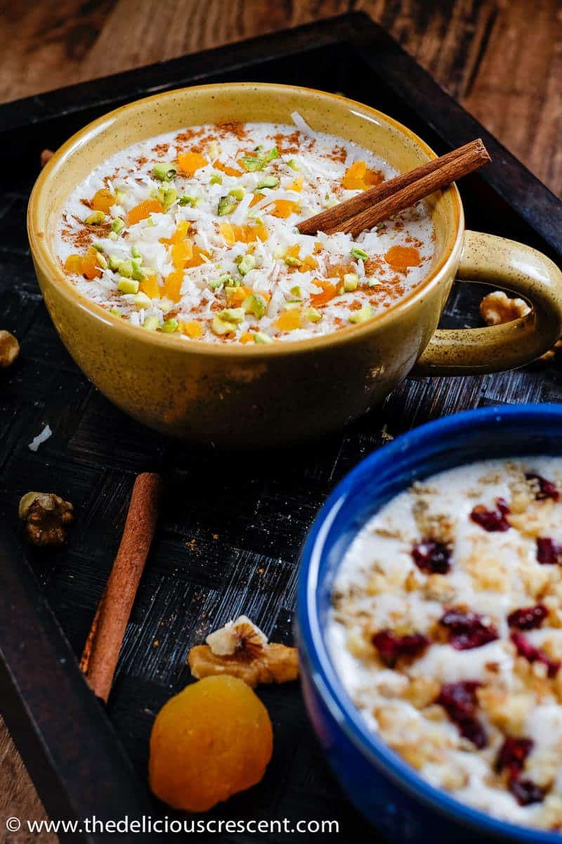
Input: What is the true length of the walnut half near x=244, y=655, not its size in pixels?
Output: Approx. 3.0 centimeters.
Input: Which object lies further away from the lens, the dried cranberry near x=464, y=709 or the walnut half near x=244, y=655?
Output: The walnut half.
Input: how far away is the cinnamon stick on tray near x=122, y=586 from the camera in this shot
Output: Approx. 42.5 centimeters.
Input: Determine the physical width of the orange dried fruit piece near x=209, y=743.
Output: Approx. 3.7 centimeters.
